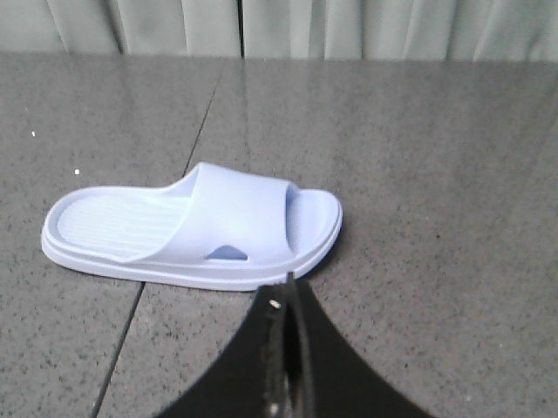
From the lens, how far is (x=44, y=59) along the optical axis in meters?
0.69

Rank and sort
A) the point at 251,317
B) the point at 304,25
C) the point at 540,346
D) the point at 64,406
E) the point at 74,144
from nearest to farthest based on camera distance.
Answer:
the point at 251,317 < the point at 64,406 < the point at 540,346 < the point at 74,144 < the point at 304,25

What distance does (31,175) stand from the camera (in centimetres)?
44.0

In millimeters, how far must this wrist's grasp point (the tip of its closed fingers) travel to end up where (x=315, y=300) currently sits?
18

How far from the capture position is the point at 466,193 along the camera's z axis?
0.41 m

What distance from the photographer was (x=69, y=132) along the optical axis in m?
0.51

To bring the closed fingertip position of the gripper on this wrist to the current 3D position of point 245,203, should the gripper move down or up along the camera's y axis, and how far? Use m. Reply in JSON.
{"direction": "up", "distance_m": 0.028}

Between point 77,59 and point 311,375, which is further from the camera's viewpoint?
point 77,59

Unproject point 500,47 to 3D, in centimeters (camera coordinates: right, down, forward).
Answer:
(34.3, -23.2, 66.4)

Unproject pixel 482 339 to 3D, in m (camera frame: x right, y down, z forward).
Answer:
(0.139, 0.095, 0.293)

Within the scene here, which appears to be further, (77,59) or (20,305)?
(77,59)

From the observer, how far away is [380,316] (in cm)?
30.7

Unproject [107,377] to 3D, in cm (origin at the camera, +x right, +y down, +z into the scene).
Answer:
(-10.6, 11.3, 27.2)

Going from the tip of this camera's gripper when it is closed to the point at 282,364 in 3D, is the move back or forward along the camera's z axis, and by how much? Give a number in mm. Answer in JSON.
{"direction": "back", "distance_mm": 27}

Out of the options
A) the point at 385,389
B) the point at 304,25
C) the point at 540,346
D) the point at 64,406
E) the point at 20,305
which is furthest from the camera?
the point at 304,25

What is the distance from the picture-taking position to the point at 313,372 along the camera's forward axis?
7.3 cm

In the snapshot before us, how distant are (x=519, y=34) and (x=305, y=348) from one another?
729mm

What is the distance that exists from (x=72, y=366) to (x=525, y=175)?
43.4 centimetres

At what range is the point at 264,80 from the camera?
0.62 meters

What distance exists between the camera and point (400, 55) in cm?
67.7

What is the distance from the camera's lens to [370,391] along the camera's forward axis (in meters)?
0.07

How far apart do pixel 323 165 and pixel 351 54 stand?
1.001 ft

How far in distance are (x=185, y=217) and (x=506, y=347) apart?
23.5 centimetres

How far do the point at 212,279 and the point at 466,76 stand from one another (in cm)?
51.1

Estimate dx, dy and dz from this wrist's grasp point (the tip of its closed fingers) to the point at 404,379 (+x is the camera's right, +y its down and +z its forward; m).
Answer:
(0.077, 0.081, 0.154)

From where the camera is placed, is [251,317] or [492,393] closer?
[251,317]

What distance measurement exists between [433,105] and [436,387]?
0.39 metres
